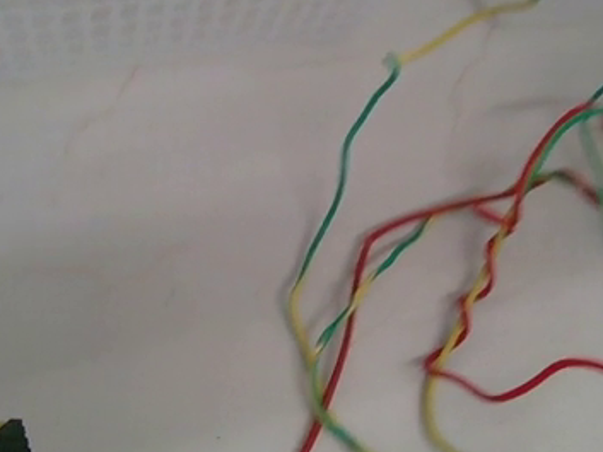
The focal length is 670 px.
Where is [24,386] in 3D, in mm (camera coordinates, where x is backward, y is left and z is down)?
(-249, 102, 59)

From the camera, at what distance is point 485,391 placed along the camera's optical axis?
0.922 feet

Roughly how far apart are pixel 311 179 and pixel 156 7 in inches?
4.04

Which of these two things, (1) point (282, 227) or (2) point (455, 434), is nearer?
(2) point (455, 434)

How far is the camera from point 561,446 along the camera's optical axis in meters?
0.28

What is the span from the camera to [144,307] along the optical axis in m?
0.27

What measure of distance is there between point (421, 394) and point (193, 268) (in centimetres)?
10.6

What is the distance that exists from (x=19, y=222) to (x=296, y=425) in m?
0.14

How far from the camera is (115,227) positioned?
28.1cm

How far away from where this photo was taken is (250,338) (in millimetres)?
272

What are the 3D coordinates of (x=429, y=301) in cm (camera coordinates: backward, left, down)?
(-29.3, -5.6, 3.3)

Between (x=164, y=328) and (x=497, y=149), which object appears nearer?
(x=164, y=328)

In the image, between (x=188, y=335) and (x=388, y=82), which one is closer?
(x=188, y=335)

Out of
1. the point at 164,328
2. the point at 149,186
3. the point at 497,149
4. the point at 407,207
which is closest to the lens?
the point at 164,328

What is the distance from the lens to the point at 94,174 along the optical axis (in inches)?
11.37

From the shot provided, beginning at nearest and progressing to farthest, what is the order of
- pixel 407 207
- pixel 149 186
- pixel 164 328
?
1. pixel 164 328
2. pixel 149 186
3. pixel 407 207

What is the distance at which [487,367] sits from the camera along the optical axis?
28.5cm

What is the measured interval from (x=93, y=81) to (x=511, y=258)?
21.0cm

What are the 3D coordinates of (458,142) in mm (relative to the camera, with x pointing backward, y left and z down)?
(-333, -78, -42)

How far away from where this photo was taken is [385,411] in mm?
270

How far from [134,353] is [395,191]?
0.14m

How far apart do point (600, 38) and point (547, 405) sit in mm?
221

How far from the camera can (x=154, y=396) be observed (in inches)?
10.09
